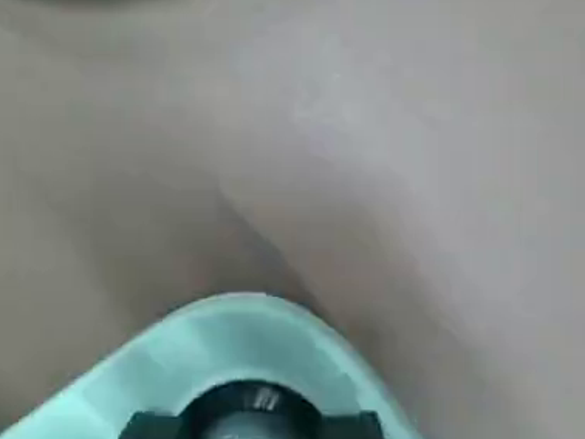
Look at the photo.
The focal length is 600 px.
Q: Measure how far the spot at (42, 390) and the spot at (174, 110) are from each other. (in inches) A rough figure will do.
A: The distance is about 5 inches.
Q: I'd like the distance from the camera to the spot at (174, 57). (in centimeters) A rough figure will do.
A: 22 centimeters, roughly.
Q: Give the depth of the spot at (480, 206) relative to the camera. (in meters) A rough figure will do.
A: Roughly 0.22 meters.
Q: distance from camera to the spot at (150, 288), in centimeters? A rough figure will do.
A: Its depth is about 23 centimeters.
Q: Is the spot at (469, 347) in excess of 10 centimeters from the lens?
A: Yes
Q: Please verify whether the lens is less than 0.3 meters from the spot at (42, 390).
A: Yes
